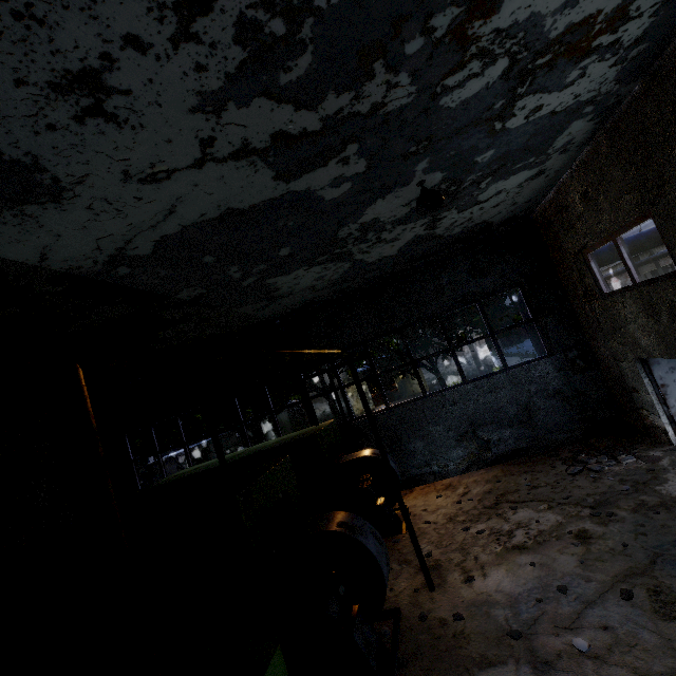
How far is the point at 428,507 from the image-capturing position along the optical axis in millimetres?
9305

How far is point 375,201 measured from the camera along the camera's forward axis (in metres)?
6.14

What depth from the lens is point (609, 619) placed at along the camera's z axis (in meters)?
4.39

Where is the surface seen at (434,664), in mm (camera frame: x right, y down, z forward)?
(1325, 4481, 4633)

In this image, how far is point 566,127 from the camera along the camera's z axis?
19.5ft

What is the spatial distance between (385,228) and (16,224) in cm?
609

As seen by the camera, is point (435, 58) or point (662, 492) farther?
point (662, 492)

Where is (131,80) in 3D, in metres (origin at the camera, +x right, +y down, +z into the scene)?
(-1.67, -2.08, 2.73)

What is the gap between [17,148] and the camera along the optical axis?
295cm

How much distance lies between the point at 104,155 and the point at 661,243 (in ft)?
47.7

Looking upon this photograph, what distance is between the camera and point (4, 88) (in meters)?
2.48

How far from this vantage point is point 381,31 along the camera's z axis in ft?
10.1

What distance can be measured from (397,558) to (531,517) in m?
3.01

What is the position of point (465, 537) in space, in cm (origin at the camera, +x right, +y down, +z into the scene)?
(276, 431, 732)

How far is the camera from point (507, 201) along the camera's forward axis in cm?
858

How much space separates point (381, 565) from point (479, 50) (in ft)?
22.5

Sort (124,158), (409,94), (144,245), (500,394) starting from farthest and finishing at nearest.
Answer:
(500,394) > (144,245) > (409,94) > (124,158)

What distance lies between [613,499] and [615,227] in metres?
5.60

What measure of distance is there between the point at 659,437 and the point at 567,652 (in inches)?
269

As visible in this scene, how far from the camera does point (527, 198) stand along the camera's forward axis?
8.88 metres

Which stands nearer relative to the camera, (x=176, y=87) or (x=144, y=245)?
(x=176, y=87)

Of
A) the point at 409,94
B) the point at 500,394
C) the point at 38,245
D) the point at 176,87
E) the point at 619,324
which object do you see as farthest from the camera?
the point at 500,394

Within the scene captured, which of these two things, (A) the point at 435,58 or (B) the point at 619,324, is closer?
(A) the point at 435,58
